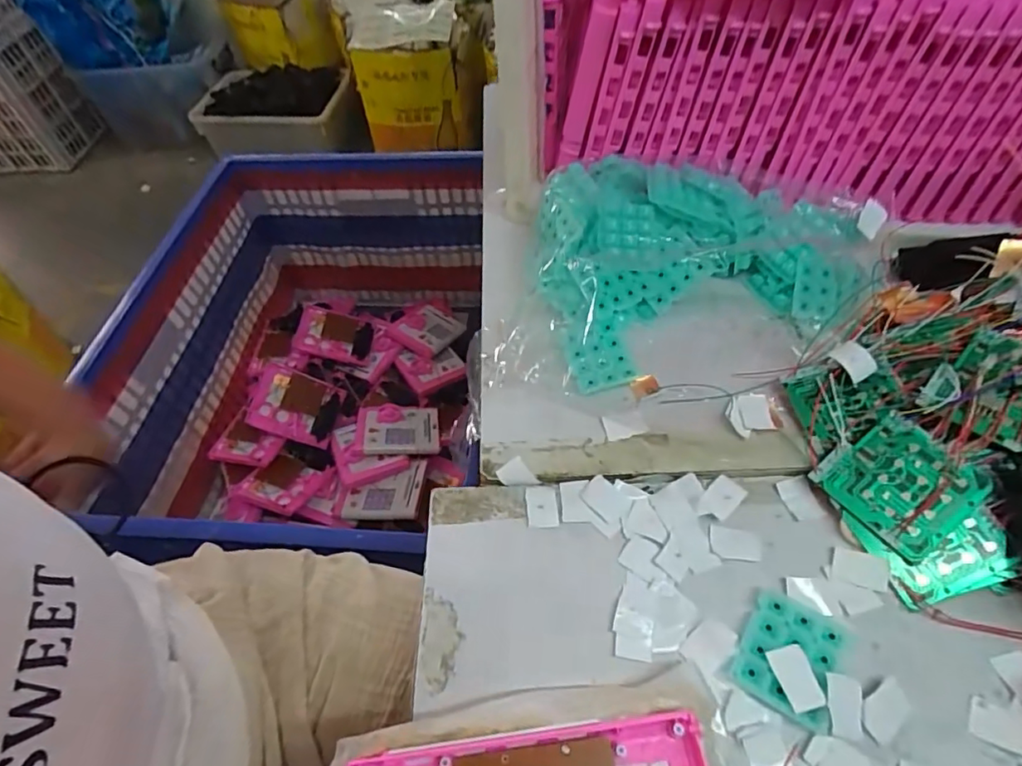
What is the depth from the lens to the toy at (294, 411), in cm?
107.8
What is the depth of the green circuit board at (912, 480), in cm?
33.9
